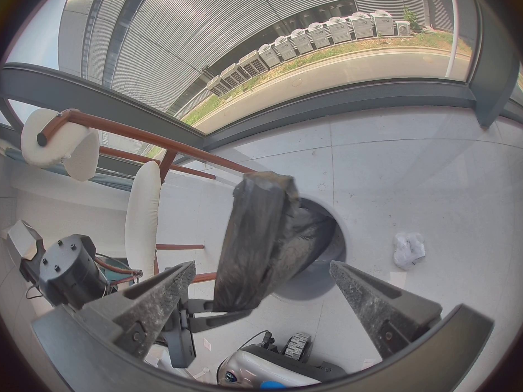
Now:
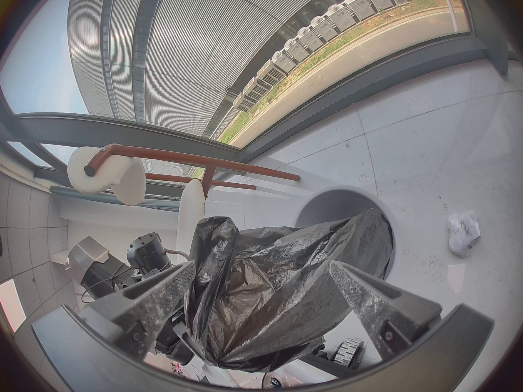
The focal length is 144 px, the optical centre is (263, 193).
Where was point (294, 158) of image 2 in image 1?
[259, 155]
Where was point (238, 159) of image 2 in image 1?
[201, 145]
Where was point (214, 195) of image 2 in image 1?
[171, 178]
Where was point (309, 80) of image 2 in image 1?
[292, 82]
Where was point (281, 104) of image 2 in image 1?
[255, 97]
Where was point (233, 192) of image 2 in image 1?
[190, 178]
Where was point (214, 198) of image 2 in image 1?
[170, 182]
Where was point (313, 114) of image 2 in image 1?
[287, 115]
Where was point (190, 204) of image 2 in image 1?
[145, 189]
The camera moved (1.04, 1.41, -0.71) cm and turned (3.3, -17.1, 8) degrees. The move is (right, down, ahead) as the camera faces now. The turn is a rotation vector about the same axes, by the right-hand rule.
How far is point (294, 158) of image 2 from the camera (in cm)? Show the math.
Same point in image 1: (259, 155)
Lens distortion: small
Corrected for the turn = (259, 155) rotated by (-3.3, 17.1, -8) degrees = (298, 161)
Parallax in x = 298 - 294 = 4 px, too small to triangulate
Depth by eye ~ 66.8 cm
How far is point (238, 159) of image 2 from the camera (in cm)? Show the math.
Same point in image 1: (201, 145)
Lens distortion: small
Corrected for the turn = (201, 145) rotated by (-3.3, 17.1, -8) degrees = (243, 163)
Parallax in x = 243 - 238 = 5 px, too small to triangulate
Depth by eye ~ 98.2 cm
